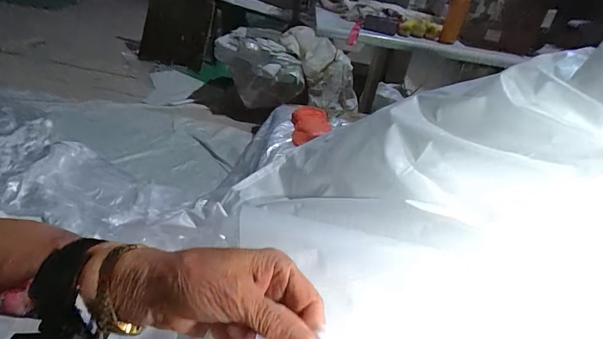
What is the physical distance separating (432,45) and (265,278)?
1.44m

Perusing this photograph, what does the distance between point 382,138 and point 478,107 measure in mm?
134

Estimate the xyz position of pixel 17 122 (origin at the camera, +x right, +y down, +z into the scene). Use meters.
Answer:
(-1.379, -0.229, 1.691)

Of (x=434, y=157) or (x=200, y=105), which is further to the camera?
(x=200, y=105)

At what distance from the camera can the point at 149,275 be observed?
0.732 ft

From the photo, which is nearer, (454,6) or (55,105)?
(454,6)

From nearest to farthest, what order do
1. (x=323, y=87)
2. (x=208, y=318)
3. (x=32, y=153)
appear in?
(x=208, y=318)
(x=32, y=153)
(x=323, y=87)

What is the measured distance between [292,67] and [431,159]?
142.7 centimetres

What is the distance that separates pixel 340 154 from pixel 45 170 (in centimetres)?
129.9

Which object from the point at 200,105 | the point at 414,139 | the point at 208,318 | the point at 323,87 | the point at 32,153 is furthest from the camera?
the point at 200,105

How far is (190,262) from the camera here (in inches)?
8.72

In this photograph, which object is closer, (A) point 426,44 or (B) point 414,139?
(B) point 414,139

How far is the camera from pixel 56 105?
6.592 ft

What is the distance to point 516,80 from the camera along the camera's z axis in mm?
451

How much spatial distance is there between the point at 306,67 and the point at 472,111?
1.42 meters

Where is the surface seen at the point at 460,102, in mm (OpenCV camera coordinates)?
(221, -93, 483)

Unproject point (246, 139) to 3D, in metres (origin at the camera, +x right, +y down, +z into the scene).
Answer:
(-0.281, -0.154, 1.782)

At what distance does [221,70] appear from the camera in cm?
218.8

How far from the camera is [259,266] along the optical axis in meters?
0.23

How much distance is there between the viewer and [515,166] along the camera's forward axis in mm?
432

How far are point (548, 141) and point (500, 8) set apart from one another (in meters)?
1.20

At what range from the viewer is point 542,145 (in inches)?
16.22

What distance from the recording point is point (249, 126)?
6.188 ft
